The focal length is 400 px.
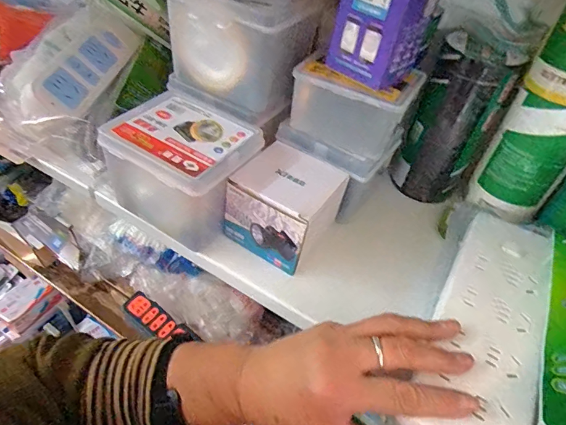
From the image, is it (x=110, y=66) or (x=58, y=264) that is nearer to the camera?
(x=110, y=66)

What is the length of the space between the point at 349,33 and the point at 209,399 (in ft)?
1.00

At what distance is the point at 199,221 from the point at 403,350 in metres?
0.19

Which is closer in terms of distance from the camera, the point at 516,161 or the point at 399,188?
the point at 516,161

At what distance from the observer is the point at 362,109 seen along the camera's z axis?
1.083ft

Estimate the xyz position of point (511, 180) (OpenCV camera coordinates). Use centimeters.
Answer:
(22.1, -3.1, 40.3)

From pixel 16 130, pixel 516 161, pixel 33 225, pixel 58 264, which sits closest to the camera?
pixel 16 130

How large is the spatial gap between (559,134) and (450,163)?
9.5 cm

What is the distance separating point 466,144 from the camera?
41.2cm

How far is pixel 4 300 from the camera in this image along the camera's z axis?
47.69 inches

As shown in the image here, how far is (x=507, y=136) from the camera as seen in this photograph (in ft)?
1.26

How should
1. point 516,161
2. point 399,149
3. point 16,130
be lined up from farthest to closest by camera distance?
point 399,149 → point 516,161 → point 16,130

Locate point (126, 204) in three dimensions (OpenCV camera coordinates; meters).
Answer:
(-0.153, -0.008, 0.378)

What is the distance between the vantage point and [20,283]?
1231mm

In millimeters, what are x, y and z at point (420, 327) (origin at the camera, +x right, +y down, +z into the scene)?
(98, 82, 292)

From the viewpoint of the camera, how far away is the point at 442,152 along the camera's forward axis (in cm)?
42.1

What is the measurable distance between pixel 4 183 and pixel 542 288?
0.81 metres

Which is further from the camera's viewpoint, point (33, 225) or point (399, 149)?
point (33, 225)

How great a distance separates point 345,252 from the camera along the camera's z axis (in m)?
0.48

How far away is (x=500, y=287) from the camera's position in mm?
338

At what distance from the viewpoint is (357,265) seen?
1.570 feet

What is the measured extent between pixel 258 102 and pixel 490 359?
0.28 m

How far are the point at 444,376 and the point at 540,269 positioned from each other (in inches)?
5.60
